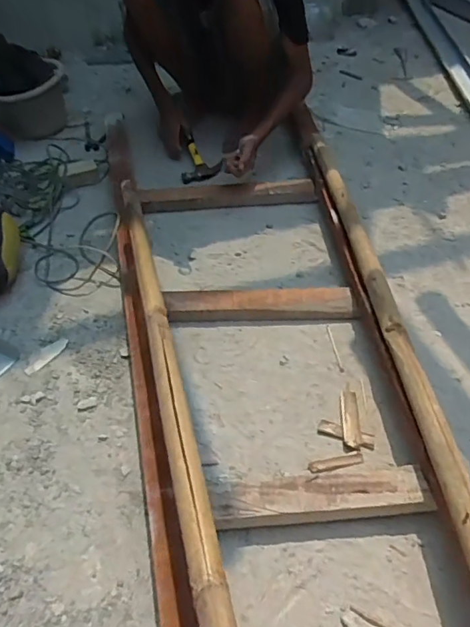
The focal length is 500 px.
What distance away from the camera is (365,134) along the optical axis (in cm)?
155.8

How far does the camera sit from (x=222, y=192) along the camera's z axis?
51.41 inches

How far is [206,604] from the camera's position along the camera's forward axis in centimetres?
47.9

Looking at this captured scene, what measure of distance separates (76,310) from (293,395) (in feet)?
1.639

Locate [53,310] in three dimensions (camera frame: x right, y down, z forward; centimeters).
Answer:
(-39.1, -0.6, 107.8)

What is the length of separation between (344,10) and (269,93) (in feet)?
3.469

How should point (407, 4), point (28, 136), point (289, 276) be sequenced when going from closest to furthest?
1. point (289, 276)
2. point (28, 136)
3. point (407, 4)

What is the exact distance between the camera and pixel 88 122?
1617mm

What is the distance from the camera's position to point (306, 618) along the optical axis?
0.681m

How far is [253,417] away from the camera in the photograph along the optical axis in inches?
34.91

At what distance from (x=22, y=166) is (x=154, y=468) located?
1.046 meters

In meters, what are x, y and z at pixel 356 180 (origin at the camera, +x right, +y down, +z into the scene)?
(0.338, -0.369, 1.392)

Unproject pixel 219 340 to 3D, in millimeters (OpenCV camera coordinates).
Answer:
(-32, 54, 1010)

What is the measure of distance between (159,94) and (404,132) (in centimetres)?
78.0

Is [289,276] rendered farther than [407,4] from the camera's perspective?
No

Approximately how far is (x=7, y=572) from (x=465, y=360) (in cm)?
86.5

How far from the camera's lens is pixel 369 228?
4.156 feet

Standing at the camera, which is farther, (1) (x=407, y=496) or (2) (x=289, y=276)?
(2) (x=289, y=276)

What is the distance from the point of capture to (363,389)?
3.020 ft

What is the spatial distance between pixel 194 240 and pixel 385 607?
2.797 feet

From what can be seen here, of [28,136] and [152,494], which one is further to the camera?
[28,136]

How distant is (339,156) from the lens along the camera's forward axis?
1.429 metres

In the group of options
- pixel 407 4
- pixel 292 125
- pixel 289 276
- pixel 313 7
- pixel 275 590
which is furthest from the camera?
pixel 407 4
